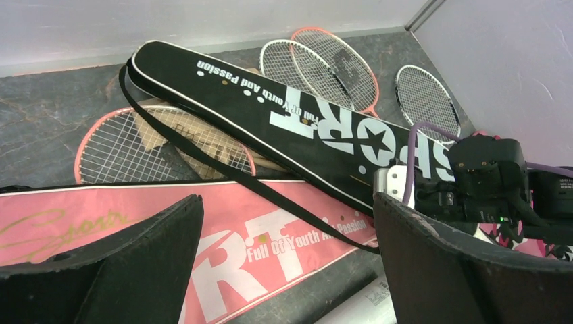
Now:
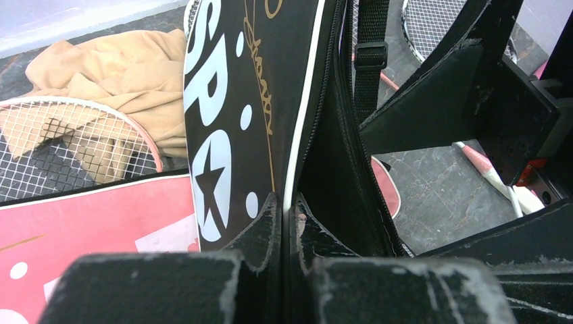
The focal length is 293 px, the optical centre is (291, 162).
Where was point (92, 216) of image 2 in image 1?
[213, 201]
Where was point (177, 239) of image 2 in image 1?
[272, 224]
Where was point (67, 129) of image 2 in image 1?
[188, 134]
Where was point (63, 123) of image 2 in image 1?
[186, 129]
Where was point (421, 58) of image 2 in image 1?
[407, 118]
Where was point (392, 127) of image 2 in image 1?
moved
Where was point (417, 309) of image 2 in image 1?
on the gripper
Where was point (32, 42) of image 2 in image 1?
hidden
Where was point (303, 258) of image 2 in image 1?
on the gripper
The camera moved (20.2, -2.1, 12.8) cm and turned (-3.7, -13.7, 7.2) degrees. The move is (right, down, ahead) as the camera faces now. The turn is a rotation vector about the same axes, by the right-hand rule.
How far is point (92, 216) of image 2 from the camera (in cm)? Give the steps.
Same point in image 1: (213, 201)
Lens distortion: small
With the camera's turn undone = (213, 201) rotated by (3.7, 13.7, -7.2) degrees = (289, 186)
Parallax in x = 289 - 92 = 197 px
Pixels from centre = 289 - 291 = -2 px
Depth = (focal length * move right - pixels from centre * move ahead) / parallax = (293 * 20.2 - (-2) * 12.8) / 197 = (5918.6 - (-25.6)) / 197 = 5944.2 / 197 = 30.2 cm
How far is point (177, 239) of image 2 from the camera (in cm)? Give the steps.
Same point in image 1: (272, 224)
Lens distortion: small
With the camera's turn undone = (272, 224) rotated by (3.7, 13.7, -7.2) degrees = (349, 203)
Parallax in x = 349 - 177 = 172 px
Pixels from centre = 349 - 291 = 58 px
Depth = (focal length * move right - pixels from centre * move ahead) / parallax = (293 * 20.2 - 58 * 12.8) / 172 = (5918.6 - 742.4) / 172 = 5176.2 / 172 = 30.1 cm
